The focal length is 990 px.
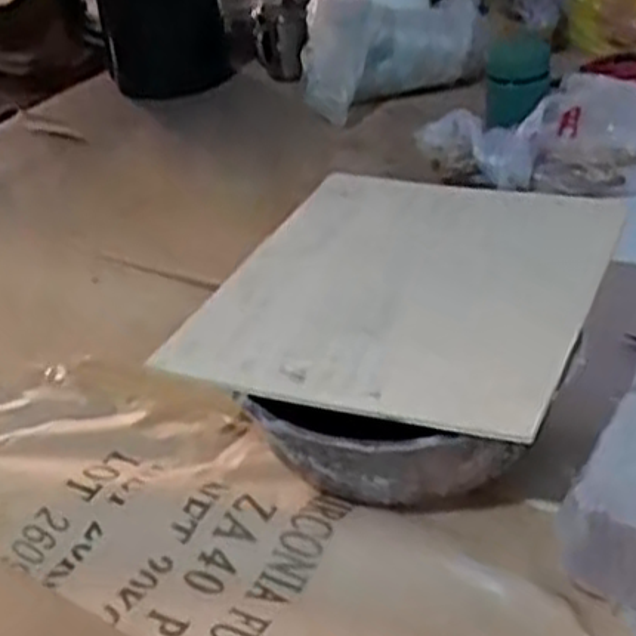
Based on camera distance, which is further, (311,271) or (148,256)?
(148,256)

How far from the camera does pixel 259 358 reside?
59.8 centimetres

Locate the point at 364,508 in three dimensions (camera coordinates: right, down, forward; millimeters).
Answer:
(27, 111, 578)

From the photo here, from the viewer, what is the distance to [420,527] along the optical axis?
566 mm

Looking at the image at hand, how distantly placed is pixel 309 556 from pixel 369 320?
5.73 inches

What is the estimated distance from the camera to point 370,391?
560 millimetres

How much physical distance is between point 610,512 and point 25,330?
0.52 m

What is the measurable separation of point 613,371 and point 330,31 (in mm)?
571

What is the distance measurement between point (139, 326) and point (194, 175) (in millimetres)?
309

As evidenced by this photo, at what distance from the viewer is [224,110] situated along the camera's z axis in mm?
1207

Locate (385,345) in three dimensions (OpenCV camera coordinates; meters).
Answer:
(0.040, 0.016, 0.581)

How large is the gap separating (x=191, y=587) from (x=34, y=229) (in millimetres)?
528

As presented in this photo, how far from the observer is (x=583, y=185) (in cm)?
93.0

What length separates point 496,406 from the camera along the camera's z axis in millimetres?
525

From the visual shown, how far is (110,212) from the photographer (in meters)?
1.01

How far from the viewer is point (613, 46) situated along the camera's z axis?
130.0 cm

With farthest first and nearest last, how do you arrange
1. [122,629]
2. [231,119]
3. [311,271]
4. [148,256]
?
[231,119]
[148,256]
[311,271]
[122,629]

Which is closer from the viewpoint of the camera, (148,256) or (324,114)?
(148,256)

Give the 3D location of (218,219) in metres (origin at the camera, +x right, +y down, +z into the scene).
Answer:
(-0.095, -0.094, 0.955)

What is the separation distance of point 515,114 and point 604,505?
2.152ft

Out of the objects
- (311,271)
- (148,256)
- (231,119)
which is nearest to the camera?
(311,271)

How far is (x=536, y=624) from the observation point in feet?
1.65

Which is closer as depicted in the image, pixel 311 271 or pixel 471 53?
pixel 311 271
